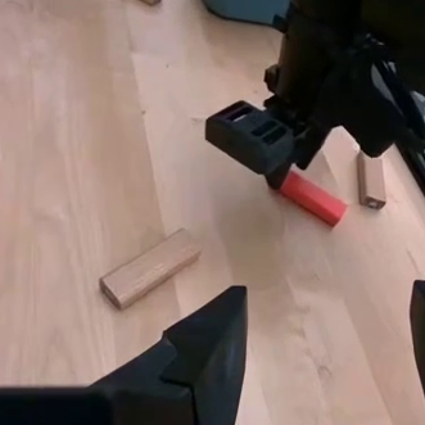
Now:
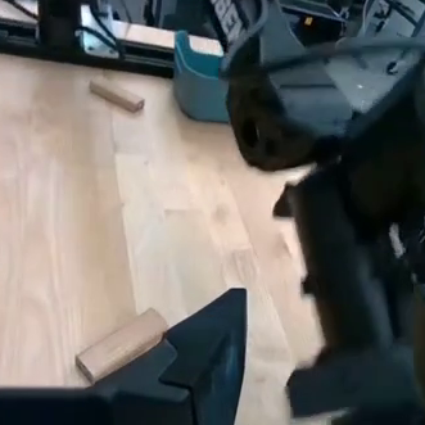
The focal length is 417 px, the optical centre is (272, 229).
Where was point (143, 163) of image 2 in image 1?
[164, 65]
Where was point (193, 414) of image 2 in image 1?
on the gripper
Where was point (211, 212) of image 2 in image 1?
hidden
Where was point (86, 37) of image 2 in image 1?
out of view
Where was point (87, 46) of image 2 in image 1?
out of view
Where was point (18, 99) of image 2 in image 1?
out of view
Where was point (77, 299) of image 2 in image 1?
[98, 216]
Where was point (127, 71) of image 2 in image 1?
out of view
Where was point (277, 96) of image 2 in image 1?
out of view
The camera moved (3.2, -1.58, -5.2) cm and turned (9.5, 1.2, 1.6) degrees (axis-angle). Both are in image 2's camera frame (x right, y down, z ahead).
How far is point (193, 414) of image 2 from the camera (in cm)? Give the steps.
Match in image 1: it moves with the camera, so can't triangulate
Depth ≈ 6.0 cm
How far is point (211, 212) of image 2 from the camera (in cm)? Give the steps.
Match in image 1: hidden, so can't triangulate
Depth ≈ 50.8 cm
